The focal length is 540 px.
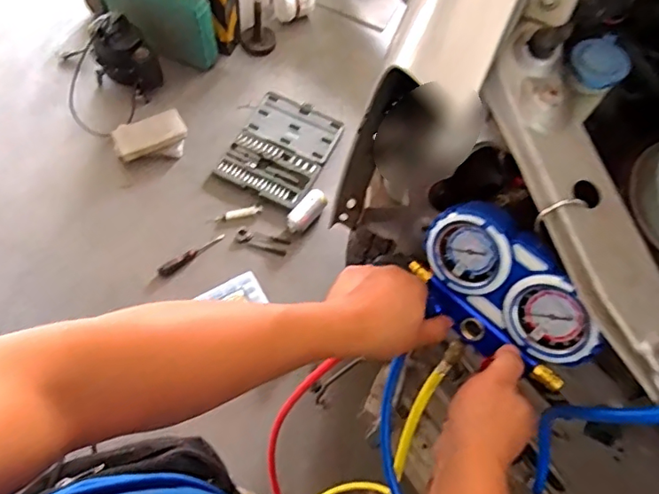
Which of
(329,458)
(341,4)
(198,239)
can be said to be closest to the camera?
(329,458)

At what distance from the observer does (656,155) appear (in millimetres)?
597

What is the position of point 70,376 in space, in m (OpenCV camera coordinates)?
(-0.150, 0.074, 0.307)

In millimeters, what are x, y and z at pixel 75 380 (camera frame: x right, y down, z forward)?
(-148, 77, 309)

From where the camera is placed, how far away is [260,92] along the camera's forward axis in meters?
1.892

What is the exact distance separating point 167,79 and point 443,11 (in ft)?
5.050

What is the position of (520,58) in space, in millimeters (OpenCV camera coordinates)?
(165, -165, 465)

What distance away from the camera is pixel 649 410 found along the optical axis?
0.429 meters

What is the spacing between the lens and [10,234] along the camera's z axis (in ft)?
5.292

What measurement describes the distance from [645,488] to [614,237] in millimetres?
342

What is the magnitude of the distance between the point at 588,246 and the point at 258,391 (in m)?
1.096

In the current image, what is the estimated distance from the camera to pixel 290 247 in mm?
1629

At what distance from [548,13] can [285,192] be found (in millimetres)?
1273

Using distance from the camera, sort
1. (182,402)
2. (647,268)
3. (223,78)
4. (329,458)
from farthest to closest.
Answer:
(223,78) → (329,458) → (647,268) → (182,402)

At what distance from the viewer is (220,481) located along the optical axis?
0.514 metres

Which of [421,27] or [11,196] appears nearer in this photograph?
[421,27]

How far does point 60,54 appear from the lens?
1.892 m

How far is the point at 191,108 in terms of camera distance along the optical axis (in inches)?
71.75

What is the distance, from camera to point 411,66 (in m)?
0.485

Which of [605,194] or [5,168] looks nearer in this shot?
[605,194]

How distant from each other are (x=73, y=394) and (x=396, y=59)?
1.253 feet

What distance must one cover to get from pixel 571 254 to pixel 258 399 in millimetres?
1080

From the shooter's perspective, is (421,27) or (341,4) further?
(341,4)
